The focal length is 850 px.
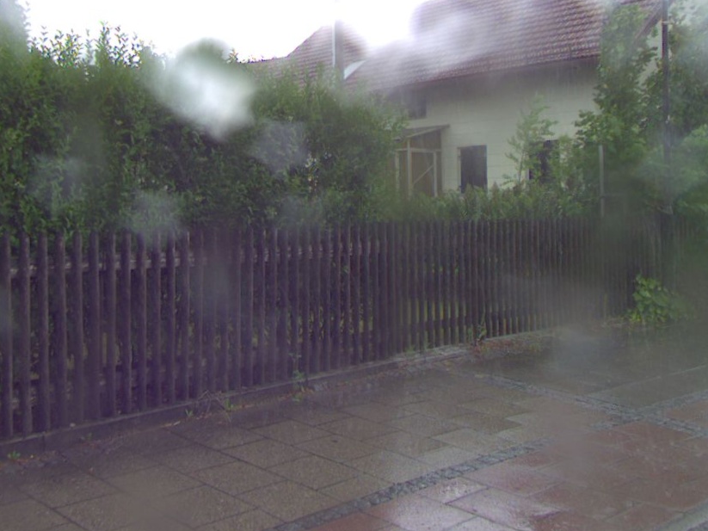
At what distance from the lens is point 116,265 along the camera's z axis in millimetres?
4650

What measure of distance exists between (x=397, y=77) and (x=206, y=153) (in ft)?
56.6

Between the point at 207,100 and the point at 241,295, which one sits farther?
the point at 241,295

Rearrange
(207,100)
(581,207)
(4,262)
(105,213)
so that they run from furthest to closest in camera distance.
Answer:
(581,207) → (207,100) → (105,213) → (4,262)

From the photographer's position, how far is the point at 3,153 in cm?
421

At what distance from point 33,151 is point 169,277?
1.08 m

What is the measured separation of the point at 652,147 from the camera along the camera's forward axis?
10247mm

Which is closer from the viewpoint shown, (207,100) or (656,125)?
(207,100)

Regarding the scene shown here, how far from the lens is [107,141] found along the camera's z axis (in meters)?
4.76

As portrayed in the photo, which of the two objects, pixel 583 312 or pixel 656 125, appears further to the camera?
pixel 656 125

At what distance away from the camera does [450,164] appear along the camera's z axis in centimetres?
2176

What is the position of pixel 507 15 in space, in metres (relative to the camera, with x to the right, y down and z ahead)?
(3.87, -6.21, 22.48)

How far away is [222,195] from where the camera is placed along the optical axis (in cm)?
551

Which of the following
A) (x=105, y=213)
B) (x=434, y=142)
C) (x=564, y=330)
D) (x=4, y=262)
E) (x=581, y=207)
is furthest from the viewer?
(x=434, y=142)

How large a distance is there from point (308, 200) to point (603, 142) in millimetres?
4992

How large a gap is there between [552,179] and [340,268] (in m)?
5.77

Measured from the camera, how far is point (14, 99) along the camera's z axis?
4.34 meters

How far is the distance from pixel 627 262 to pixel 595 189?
1.46 meters

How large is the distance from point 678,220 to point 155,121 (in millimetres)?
6649

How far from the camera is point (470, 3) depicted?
81.0ft

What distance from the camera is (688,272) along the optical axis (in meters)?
10.2

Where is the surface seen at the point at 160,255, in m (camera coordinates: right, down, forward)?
(-1.10, -0.05, 4.77)

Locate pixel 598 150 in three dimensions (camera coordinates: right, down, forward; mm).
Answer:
(2743, -1294, 10322)
